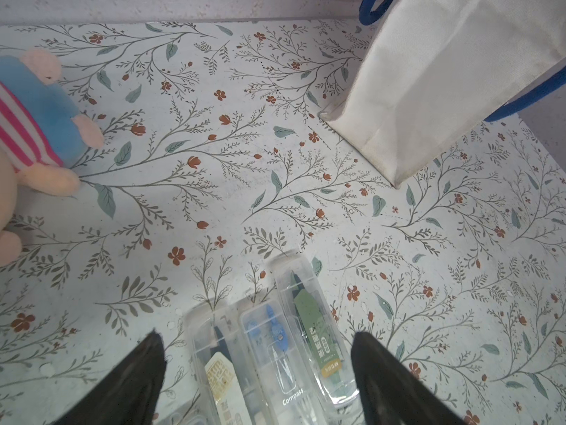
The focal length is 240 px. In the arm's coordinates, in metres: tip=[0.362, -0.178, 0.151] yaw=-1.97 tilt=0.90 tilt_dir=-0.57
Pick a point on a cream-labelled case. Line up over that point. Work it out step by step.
Cream-labelled case: pixel (222, 375)
Spot straight below the gripper: (233, 331)
Error right in the image ≈ -0.008 m
Error up in the image ≈ -0.030 m
Image right, in the arm's axes = (cos(yaw), sin(yaw)) = (cos(-1.97), sin(-1.97)) = (-0.389, -0.921)
Image up, in the arm's axes = (-sin(yaw), cos(yaw)) = (0.921, -0.389)
Move = error right × image right + error up × image up = -0.008 × (-0.389, -0.921) + (-0.030) × (0.921, -0.389) = (-0.025, 0.019) m
Target = tip + move = (0.362, -0.178) + (-0.025, 0.019) = (0.337, -0.159) m
Distance to move = √((-0.025)² + 0.019²) = 0.031 m
Lined up before moving (within 0.02 m)? 0.031 ≥ 0.02, so no
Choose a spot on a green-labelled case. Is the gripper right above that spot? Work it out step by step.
Green-labelled case: pixel (315, 330)
Spot straight below the gripper: (233, 331)
Error right in the image ≈ 0.077 m
Error up in the image ≈ 0.000 m
Image right, in the arm's axes = (cos(yaw), sin(yaw)) = (cos(-1.97), sin(-1.97)) = (-0.389, -0.921)
Image up, in the arm's axes = (-sin(yaw), cos(yaw)) = (0.921, -0.389)
Move = error right × image right + error up × image up = 0.077 × (-0.389, -0.921) + 0.000 × (0.921, -0.389) = (-0.030, -0.071) m
Target = tip + move = (0.362, -0.178) + (-0.030, -0.071) = (0.332, -0.249) m
Distance to move = √((-0.030)² + (-0.071)²) = 0.077 m
Lined up (within 0.02 m)? 0.077 ≥ 0.02, so no
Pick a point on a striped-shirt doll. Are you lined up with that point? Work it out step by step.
Striped-shirt doll: pixel (15, 110)
Spot straight below the gripper: (233, 331)
Error right in the image ≈ -0.181 m
Error up in the image ≈ 0.146 m
Image right, in the arm's axes = (cos(yaw), sin(yaw)) = (cos(-1.97), sin(-1.97)) = (-0.389, -0.921)
Image up, in the arm's axes = (-sin(yaw), cos(yaw)) = (0.921, -0.389)
Move = error right × image right + error up × image up = -0.181 × (-0.389, -0.921) + 0.146 × (0.921, -0.389) = (0.205, 0.110) m
Target = tip + move = (0.362, -0.178) + (0.205, 0.110) = (0.567, -0.068) m
Distance to move = √(0.205² + 0.110²) = 0.233 m
Lined up (within 0.02 m)? 0.233 ≥ 0.02, so no
